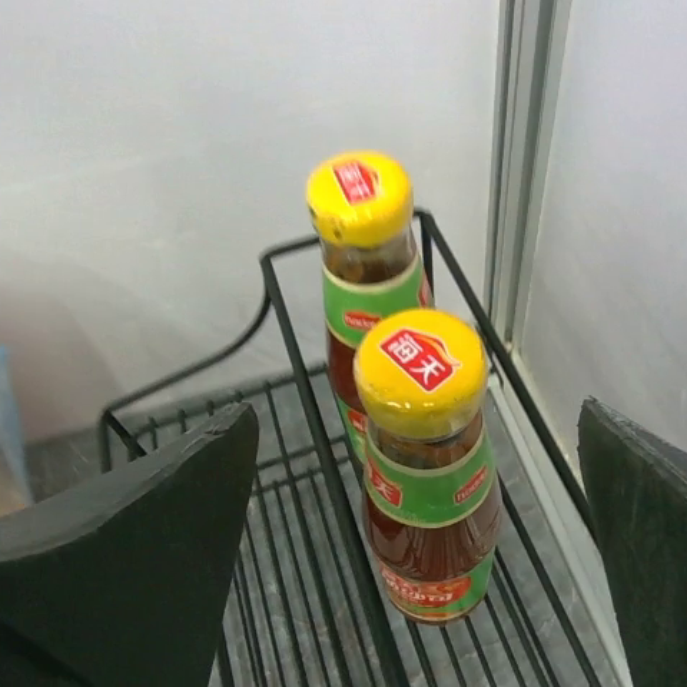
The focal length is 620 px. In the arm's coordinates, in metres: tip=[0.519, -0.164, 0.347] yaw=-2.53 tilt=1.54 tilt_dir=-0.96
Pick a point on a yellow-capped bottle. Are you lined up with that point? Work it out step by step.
Yellow-capped bottle: pixel (359, 186)
Where the gripper would land if it went straight down: (416, 423)
Offset right in the image ≈ -0.018 m
Offset up in the image ≈ 0.081 m
Image right, in the arm's axes = (cos(yaw), sin(yaw)) = (cos(-2.53), sin(-2.53)) = (-0.819, -0.574)
Image up, in the arm's axes = (-sin(yaw), cos(yaw)) = (0.574, -0.819)
Move = offset right * image right + offset up * image up = -0.018 * (-0.819, -0.574) + 0.081 * (0.574, -0.819) = (0.061, -0.056) m
Goal = tip + move = (0.519, -0.164) + (0.061, -0.056) = (0.580, -0.220) m
Length of the move = sqrt(0.061^2 + (-0.056)^2) = 0.083 m
Lined up (within 0.02 m)? 0.083 >= 0.02, so no
